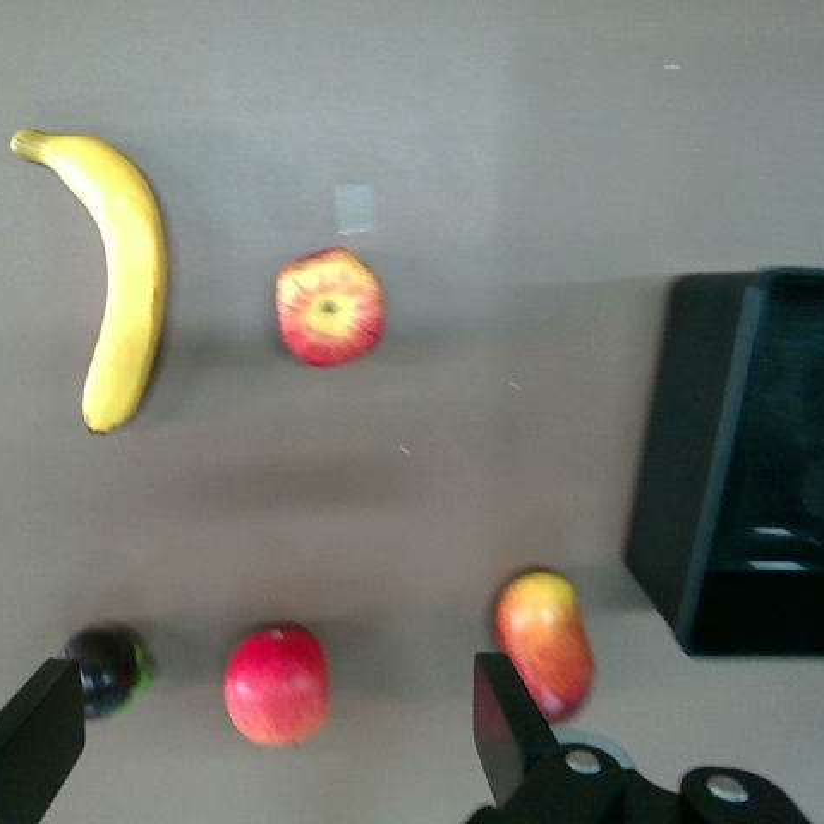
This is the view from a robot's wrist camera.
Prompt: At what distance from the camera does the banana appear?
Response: approx. 392 millimeters

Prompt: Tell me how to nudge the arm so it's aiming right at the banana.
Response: 123 millimeters to the left, 186 millimeters up

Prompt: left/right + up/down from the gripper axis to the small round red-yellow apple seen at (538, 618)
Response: 159 millimeters to the right, 103 millimeters down

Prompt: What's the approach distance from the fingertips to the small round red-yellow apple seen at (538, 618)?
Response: approx. 293 millimeters

